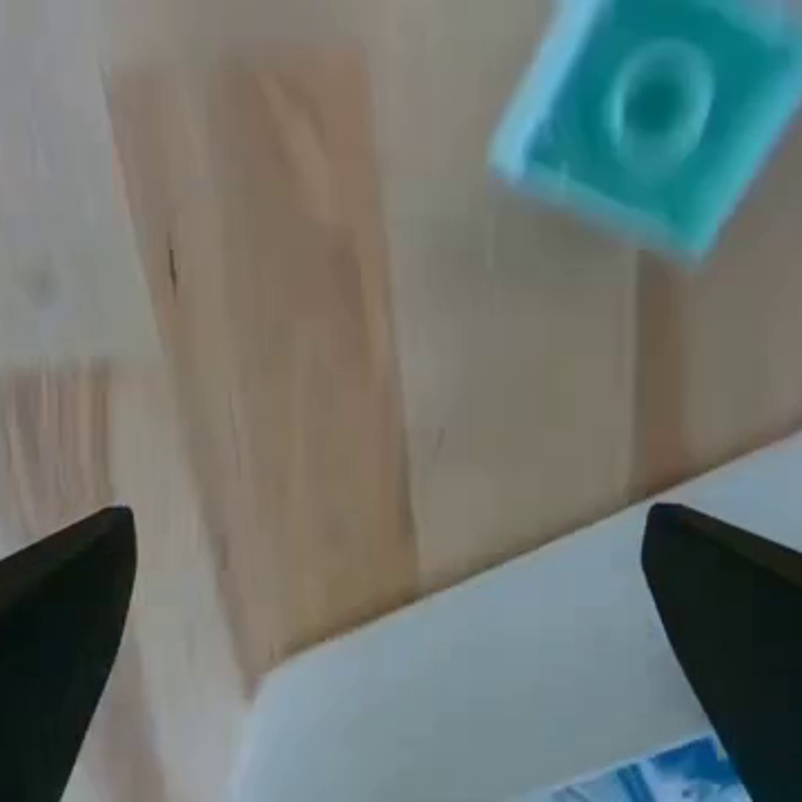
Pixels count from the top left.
fingertip-to-teal die at (669, 81) lateral offset:
3.5 cm to the right
sensor-to-teal die at (669, 81) distance:
9.6 cm
